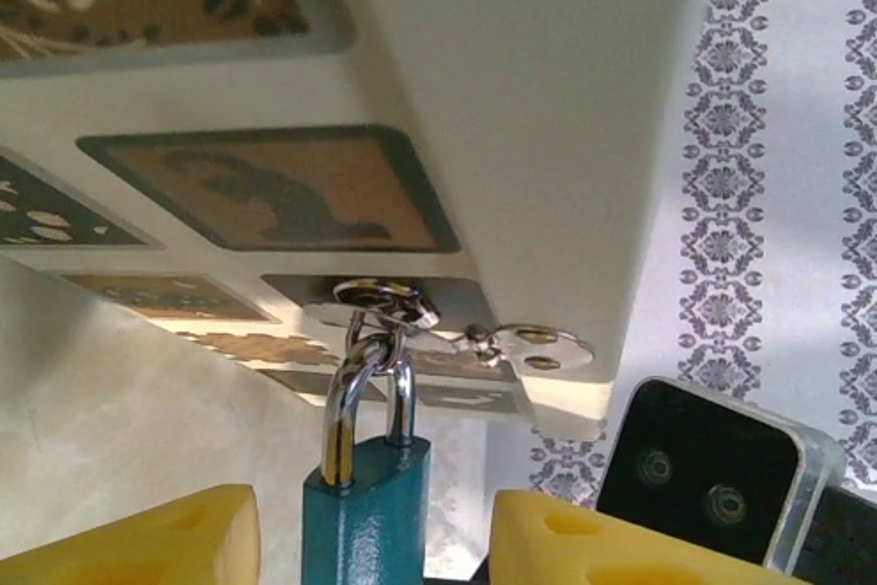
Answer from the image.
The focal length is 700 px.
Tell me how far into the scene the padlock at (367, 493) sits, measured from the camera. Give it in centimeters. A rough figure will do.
That's 9 centimetres.
